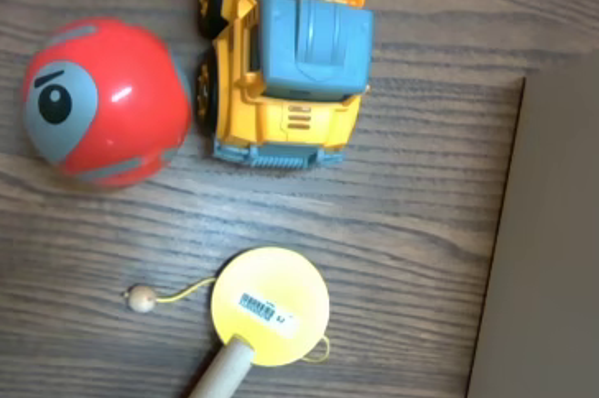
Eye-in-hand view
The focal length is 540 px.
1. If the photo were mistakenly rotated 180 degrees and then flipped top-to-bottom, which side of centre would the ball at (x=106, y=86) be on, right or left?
right
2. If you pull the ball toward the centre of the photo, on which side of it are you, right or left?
right
